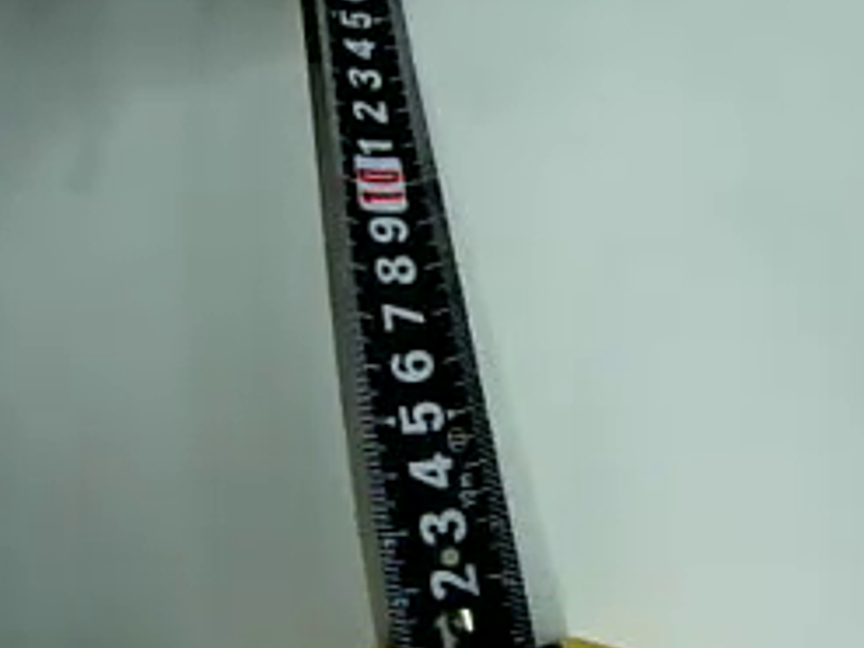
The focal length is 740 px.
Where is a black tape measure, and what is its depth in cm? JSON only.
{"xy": [435, 502], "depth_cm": 11.6}
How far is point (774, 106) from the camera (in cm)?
16.2
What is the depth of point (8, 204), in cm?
16.2
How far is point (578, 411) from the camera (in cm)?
13.9
